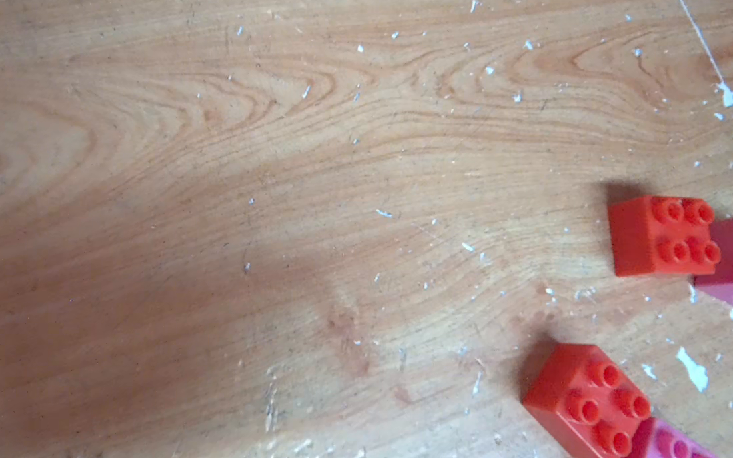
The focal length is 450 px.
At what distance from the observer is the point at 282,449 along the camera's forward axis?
15.7 centimetres

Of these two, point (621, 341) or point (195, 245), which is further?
point (621, 341)

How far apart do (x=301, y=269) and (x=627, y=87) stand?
18.9 cm

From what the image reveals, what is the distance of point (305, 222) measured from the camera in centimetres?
17.7

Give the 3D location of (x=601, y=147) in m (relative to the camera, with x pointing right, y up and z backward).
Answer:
(0.109, 0.036, -0.239)

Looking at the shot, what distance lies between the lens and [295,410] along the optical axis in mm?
161

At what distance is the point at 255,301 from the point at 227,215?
3.3 cm

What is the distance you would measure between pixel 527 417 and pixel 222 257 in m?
0.14

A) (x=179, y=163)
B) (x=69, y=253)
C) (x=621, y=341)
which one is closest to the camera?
(x=69, y=253)

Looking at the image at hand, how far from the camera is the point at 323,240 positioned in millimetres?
179

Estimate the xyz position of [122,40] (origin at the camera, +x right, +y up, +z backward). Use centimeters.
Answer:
(-9.7, 7.0, -16.5)

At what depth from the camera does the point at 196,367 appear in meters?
0.15

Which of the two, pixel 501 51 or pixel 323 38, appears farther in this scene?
pixel 501 51

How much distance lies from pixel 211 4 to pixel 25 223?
0.360 feet

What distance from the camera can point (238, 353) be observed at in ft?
0.52

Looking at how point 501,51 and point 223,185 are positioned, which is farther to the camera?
point 501,51

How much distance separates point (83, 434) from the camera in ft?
0.44

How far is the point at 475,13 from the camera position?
0.750ft

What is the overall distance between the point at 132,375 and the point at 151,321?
18 millimetres

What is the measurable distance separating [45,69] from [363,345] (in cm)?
15.7

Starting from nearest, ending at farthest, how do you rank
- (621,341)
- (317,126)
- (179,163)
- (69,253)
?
(69,253) < (179,163) < (317,126) < (621,341)

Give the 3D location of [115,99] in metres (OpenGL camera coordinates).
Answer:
(-0.097, 0.047, -0.159)

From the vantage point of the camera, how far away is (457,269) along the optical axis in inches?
7.79
